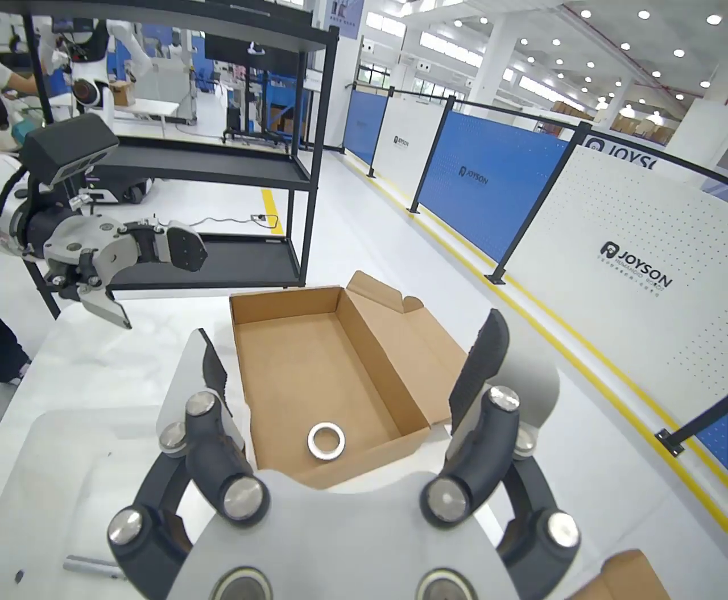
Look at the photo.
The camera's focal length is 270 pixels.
Input: How far into the scene is the spot at <614, 545>, counting from the camera?
A. 355 centimetres
B. 80 centimetres
C. 168 centimetres
Output: B.
Input: Between the spot at <198, 459> and the spot at <387, 282>, how much farther out is the latter?
A. 96 centimetres
B. 158 centimetres
Output: B.
Input: Tell me if the spot at <572, 383> is nearer to the camera than 260 centimetres.
A. No
B. Yes
Output: B.
Input: From where this photo was taken, how far away is the spot at <354, 30>?
A. 339 centimetres
B. 696 centimetres
Output: A.
Input: Which one's nearer, the spot at <199, 408> or the spot at <347, 242>?
A. the spot at <199, 408>
B. the spot at <347, 242>
Output: A.
